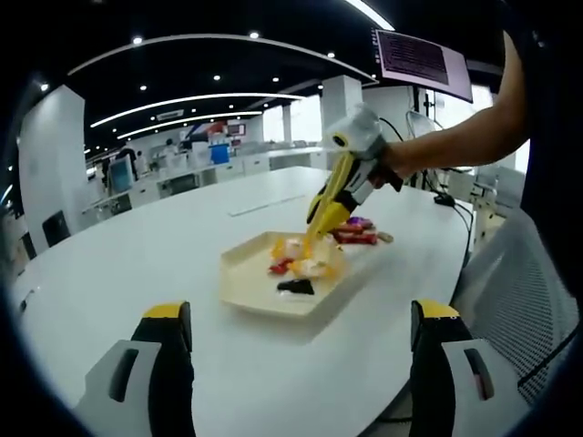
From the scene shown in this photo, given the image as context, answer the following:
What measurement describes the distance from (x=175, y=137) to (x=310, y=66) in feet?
16.14

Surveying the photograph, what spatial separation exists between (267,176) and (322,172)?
0.34 m

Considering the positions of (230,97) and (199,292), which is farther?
(230,97)

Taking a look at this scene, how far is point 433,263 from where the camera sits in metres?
0.30

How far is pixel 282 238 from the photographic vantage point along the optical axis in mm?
381

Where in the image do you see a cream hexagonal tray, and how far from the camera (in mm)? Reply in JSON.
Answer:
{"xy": [246, 295], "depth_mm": 264}

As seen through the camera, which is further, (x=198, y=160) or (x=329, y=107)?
(x=329, y=107)

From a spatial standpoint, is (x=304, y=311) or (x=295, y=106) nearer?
(x=304, y=311)

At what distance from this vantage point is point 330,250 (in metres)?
0.33

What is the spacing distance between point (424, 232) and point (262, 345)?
0.44 metres

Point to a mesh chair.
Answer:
[524, 290]

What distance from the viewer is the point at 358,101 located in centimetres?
386.0

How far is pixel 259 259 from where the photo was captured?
1.139 feet

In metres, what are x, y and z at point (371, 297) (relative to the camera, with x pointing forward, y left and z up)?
(0.253, -0.105, -0.111)

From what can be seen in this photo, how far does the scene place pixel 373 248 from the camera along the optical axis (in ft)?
1.21

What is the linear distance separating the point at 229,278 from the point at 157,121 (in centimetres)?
713.9

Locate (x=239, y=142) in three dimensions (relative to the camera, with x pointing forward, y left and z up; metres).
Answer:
(4.892, 1.684, 2.215)

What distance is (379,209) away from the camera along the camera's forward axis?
1.848 feet

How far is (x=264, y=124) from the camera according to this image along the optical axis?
5735 mm
